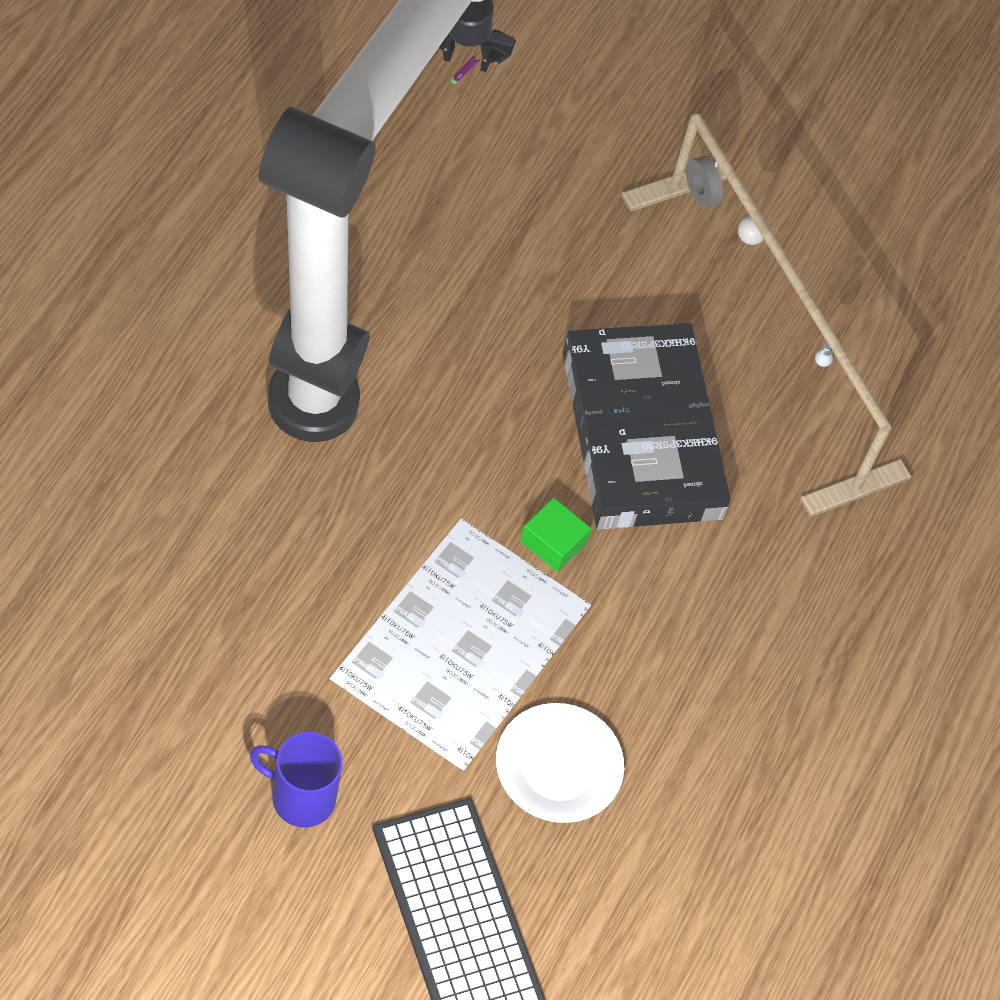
**Compute the norm of the vector from the mug located at <303, 777> to the plate located at <560, 762>. Measure in meters. Roughly is fine.**
approx 0.3 m

**From this vantage point, how far off is the mug located at <303, 777> (meters)? Roughly is fine.**
3.2 m from the camera.

**Checking: how far is the keyboard located at <456, 906> from my camera right now (meters)? Roughly is fine.**
Roughly 3.2 m.

**What depth would a depth sensor at the camera report for point <826, 636> (meters)? Roughly is fine.**
Depth: 3.4 m.

**How far would I have to move to get from point <519, 780> to the keyboard located at <456, 906> in a straight line (meters)? Roughly is fine.**
That's roughly 0.2 m.

